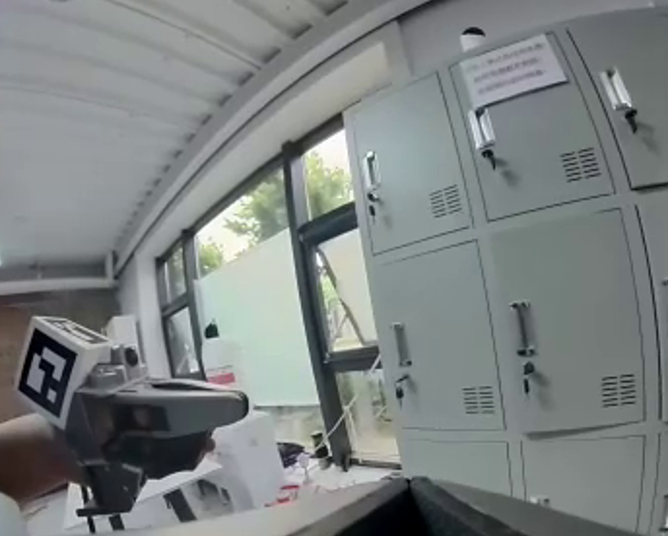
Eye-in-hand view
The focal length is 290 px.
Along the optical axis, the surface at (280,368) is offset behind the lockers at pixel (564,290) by 181 centimetres.
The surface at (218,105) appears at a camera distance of 221 centimetres.
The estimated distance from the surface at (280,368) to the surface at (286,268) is 77 centimetres.
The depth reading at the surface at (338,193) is 196 centimetres.
